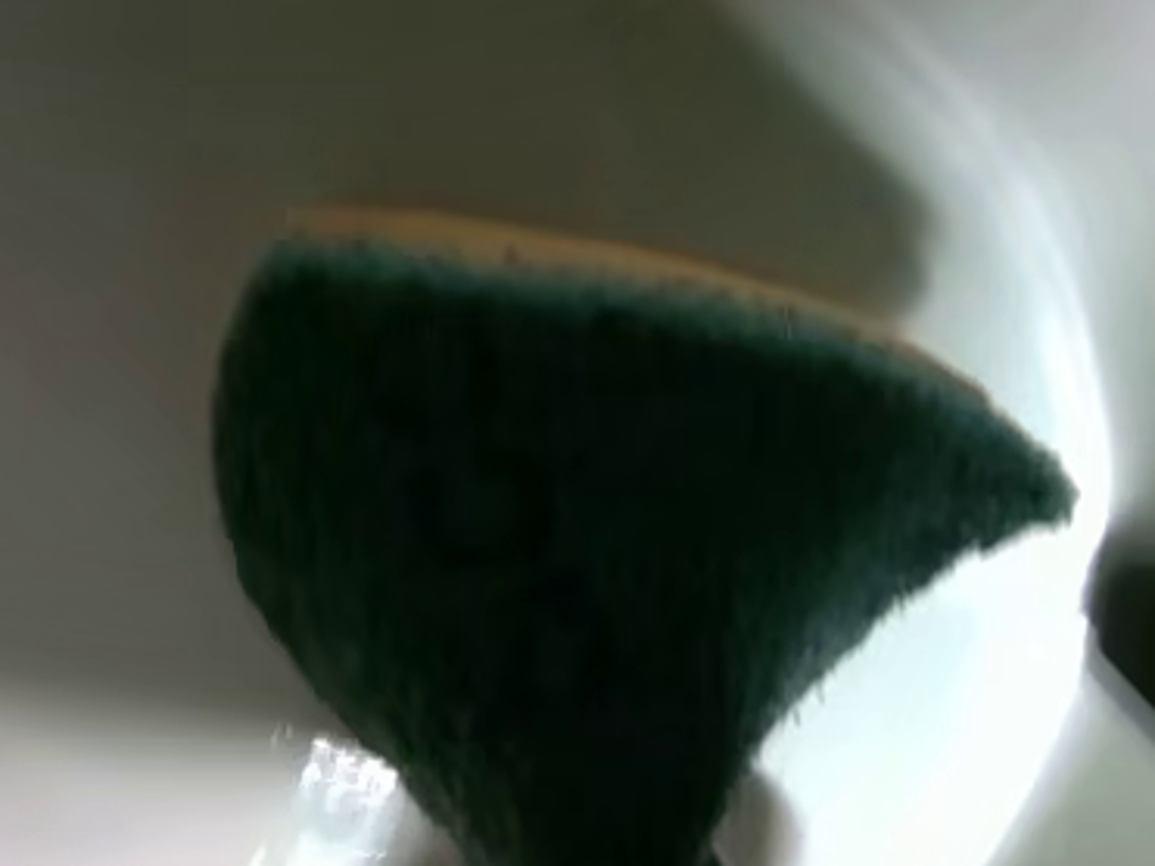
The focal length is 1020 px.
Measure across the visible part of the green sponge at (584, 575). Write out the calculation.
Real span ≈ 5.1 cm
Opposite edges: (241, 311), (774, 721)
Apparent span = sqrt((774 - 241)^2 + (721 - 311)^2) = 672 px
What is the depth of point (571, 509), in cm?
7.0
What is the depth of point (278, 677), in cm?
9.9
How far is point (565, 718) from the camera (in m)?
0.07
